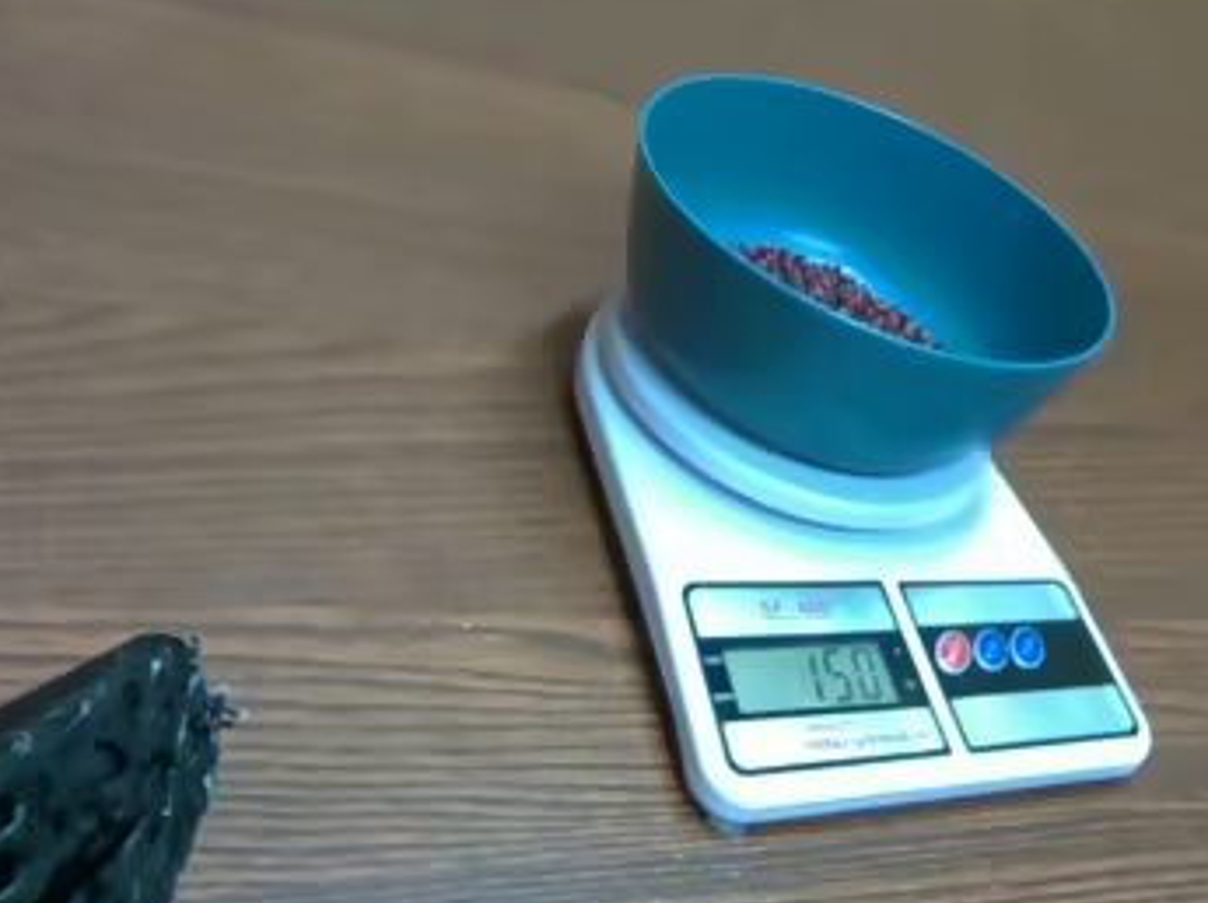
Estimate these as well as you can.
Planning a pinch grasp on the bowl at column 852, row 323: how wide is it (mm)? 134 mm
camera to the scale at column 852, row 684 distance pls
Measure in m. 0.31 m
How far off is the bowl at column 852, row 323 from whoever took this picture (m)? 0.30 m
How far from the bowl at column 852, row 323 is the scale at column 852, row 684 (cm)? 10 cm
